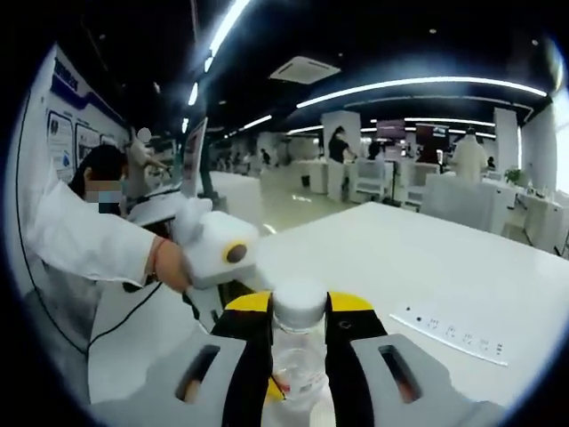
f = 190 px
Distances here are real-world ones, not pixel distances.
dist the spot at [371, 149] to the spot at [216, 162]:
4.07 m
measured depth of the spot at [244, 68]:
2.61 m
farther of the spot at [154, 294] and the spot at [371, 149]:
The spot at [371, 149]
